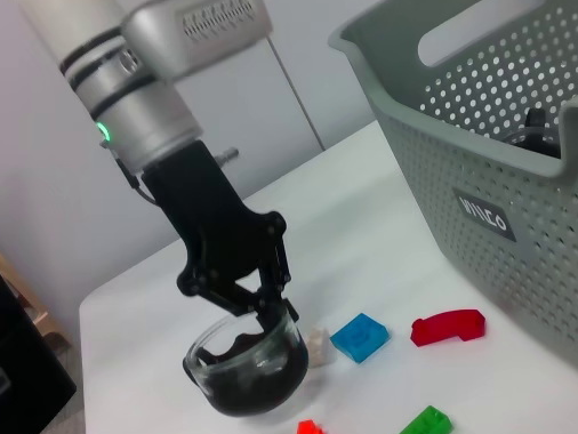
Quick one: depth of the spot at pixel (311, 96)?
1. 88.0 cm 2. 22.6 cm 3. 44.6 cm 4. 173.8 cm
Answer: 1. 88.0 cm
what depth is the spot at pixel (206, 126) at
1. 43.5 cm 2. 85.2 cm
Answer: 2. 85.2 cm
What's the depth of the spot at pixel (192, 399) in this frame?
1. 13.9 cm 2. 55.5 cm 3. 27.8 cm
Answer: 2. 55.5 cm
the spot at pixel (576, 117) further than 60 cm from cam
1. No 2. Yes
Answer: 1. No
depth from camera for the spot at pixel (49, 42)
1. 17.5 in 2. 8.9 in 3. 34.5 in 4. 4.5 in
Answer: 1. 17.5 in
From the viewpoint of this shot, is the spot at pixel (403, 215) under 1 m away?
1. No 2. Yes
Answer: 2. Yes
